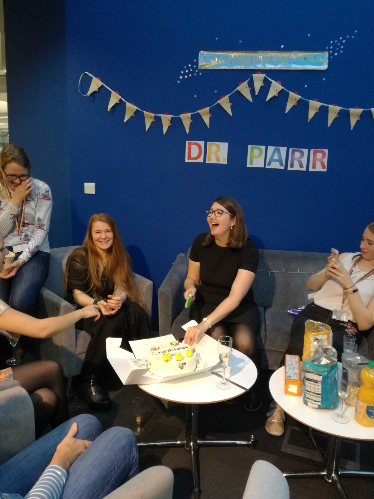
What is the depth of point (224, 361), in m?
1.660
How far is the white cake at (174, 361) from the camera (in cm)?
167.0
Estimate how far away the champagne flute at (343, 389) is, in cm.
158.8
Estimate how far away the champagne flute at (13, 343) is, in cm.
245.5
